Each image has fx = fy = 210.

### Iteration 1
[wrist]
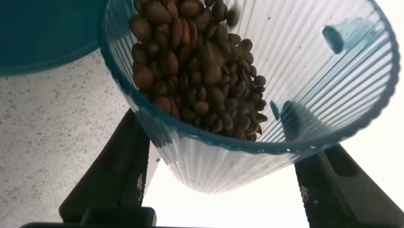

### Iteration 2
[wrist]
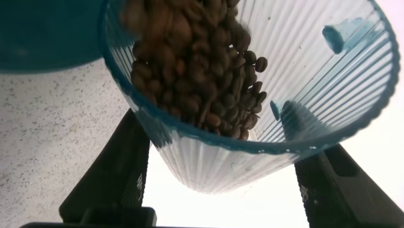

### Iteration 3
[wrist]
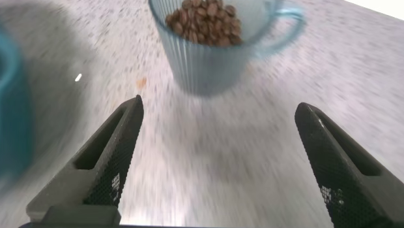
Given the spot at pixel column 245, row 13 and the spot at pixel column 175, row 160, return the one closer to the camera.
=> The nearer one is the spot at pixel column 245, row 13.
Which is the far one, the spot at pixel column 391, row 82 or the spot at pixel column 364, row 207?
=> The spot at pixel column 391, row 82 is farther.
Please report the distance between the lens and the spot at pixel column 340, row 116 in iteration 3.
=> The camera is 0.234 m from the spot at pixel column 340, row 116 in iteration 3.
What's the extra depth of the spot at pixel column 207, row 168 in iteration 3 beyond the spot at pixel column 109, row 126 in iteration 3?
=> Roughly 0.116 m.
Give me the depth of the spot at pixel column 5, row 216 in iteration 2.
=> 0.277 m from the camera.
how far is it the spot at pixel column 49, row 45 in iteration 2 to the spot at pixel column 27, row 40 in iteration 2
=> About 0.008 m apart.
